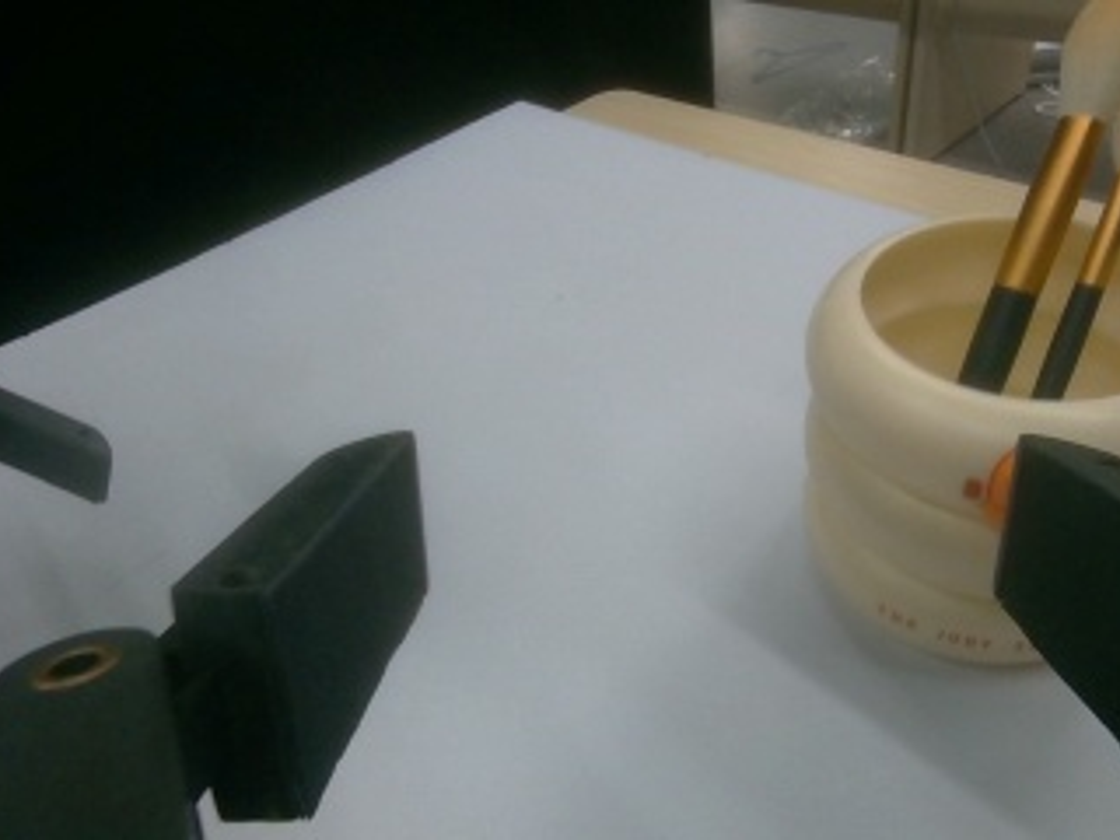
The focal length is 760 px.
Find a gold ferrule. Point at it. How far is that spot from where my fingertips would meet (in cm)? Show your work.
Where the fingertips would meet: at (699, 478), depth ≈ 11.2 cm
Gold ferrule: at (1055, 190), depth ≈ 19.8 cm
Ahead = object depth − fingertip depth = 19.8 − 11.2 = 8.6 cm
Right of the fingertips ≈ 10.1 cm
Down from the fingertips ≈ -6.9 cm
Straight-line distance = √(ahead² + right² + down²) = √(8.6² + 10.1² + (-6.9)²) = 15.0 cm
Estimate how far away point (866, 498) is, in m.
0.200
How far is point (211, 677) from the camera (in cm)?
6.4
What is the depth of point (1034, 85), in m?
2.060
